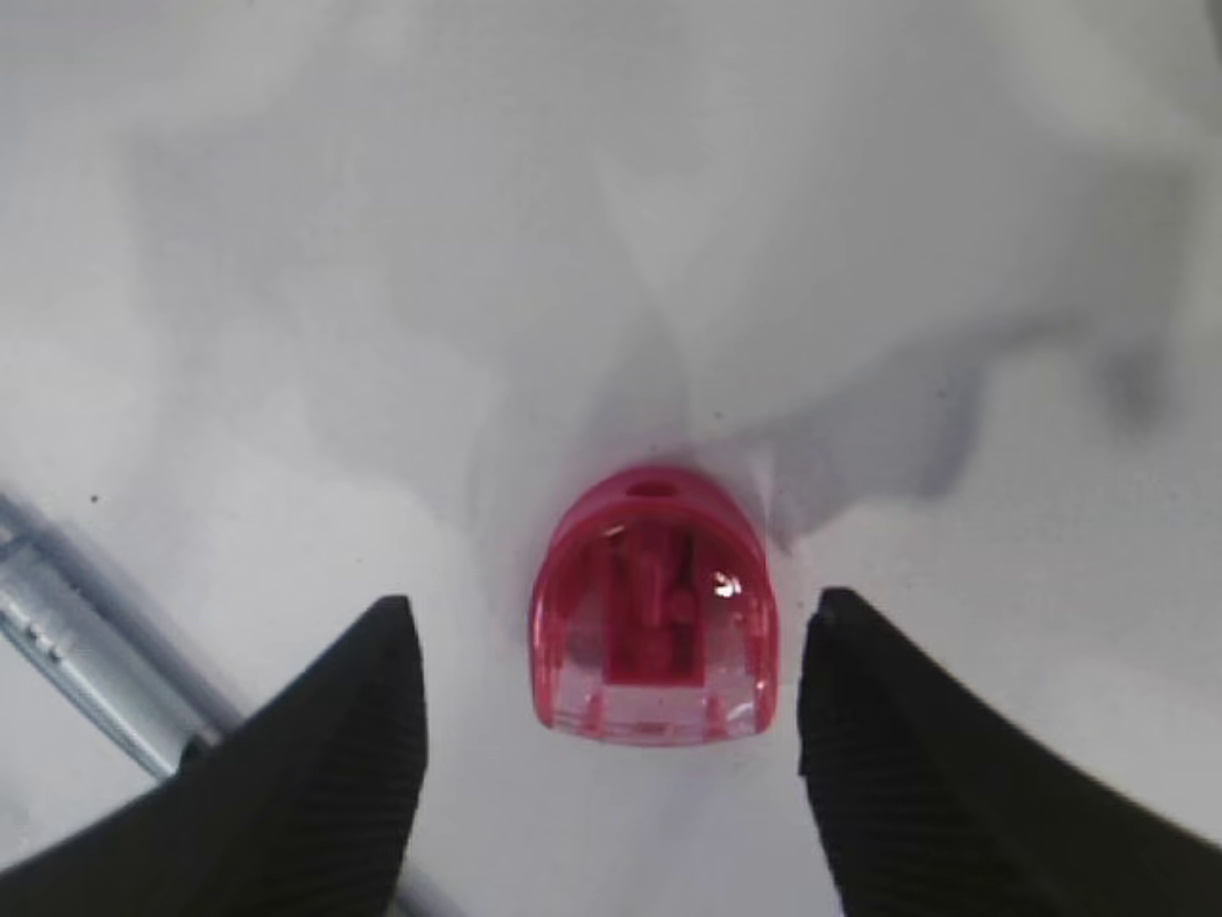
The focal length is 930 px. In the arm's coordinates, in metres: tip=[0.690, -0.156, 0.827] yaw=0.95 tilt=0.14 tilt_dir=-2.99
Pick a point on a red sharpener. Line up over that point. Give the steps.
Red sharpener: at (652, 606)
Going straight down, the gripper lands at: (613, 571)
Offset right in the image ≈ 0.006 m
Offset up in the image ≈ -0.005 m
Image right, in the arm's axes = (cos(yaw), sin(yaw)) = (cos(0.95), sin(0.95)) = (0.582, 0.813)
Image up, in the arm's axes = (-sin(yaw), cos(yaw)) = (-0.813, 0.582)
Move = offset right × image right + offset up × image up = 0.006 × (0.582, 0.813) + (-0.005) × (-0.813, 0.582) = (0.008, 0.002) m
Target = tip + move = (0.690, -0.156) + (0.008, 0.002) = (0.698, -0.154) m
Length of the move = √(0.008² + 0.002²) = 0.008 m
Lined up to begin with (within 0.02 m)? 0.008 < 0.02, so yes
